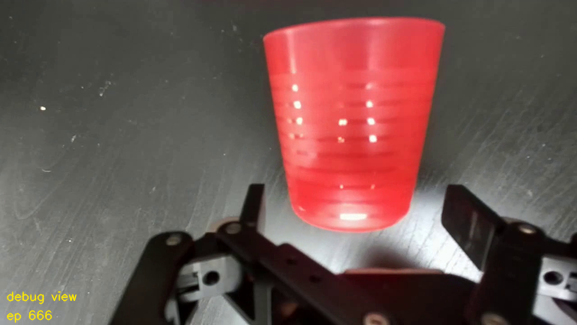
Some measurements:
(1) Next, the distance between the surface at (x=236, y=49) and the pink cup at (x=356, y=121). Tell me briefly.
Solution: It's about 102 millimetres.
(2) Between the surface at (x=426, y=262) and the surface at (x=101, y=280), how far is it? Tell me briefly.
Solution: Around 210 millimetres.
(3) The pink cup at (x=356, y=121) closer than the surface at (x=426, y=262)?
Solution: Yes.
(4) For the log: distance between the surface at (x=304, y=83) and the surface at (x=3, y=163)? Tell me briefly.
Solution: Around 221 millimetres, point to point.
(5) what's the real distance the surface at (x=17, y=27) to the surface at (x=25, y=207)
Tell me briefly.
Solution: ~117 millimetres
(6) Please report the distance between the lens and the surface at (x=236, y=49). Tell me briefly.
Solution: It's about 194 millimetres away.
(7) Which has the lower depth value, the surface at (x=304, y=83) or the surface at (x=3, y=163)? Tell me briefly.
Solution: The surface at (x=304, y=83), I think.
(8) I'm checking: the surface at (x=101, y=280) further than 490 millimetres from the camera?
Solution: No.
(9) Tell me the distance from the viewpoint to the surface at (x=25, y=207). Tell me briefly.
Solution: Maybe 223 millimetres.
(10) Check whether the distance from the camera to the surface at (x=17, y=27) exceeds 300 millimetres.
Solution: No.
